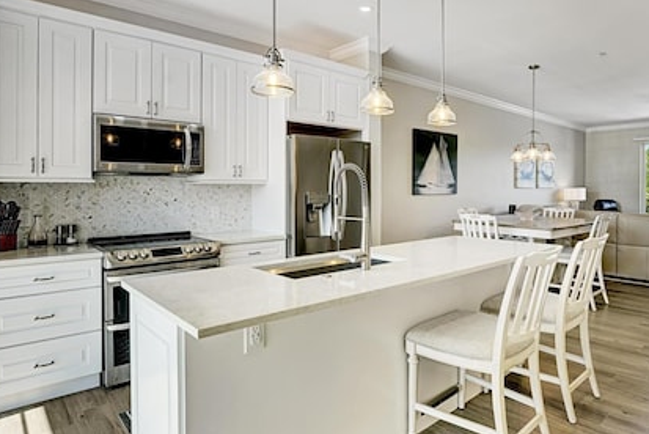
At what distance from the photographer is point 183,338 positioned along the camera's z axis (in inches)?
62.0

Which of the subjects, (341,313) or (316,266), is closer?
(341,313)

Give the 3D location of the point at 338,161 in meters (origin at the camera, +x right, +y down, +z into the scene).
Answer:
(0.08, -0.27, 2.16)

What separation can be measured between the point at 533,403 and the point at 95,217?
10.3 feet

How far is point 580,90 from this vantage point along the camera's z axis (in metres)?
5.81

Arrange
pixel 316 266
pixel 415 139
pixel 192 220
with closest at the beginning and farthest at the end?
pixel 316 266 → pixel 192 220 → pixel 415 139

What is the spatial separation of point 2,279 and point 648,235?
20.5 feet

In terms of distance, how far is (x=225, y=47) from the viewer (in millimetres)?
3656

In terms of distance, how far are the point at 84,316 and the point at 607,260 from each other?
574 cm

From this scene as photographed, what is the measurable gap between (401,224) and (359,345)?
3.50 metres

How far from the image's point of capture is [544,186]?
800 centimetres

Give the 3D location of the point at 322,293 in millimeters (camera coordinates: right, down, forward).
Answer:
(4, 282, 1714)

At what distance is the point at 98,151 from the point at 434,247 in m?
2.28

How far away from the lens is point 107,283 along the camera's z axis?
3.04 meters

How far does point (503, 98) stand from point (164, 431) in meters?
6.39

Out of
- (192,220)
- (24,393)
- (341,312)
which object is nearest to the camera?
(341,312)

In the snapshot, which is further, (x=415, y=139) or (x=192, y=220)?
(x=415, y=139)

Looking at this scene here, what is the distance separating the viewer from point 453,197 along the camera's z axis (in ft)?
20.0

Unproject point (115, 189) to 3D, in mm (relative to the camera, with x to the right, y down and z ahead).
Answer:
(-1525, -213, 3587)

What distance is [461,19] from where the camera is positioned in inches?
139

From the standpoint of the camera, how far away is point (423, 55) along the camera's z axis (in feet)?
14.9

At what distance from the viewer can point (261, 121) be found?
153 inches

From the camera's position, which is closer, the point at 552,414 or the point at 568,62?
the point at 552,414
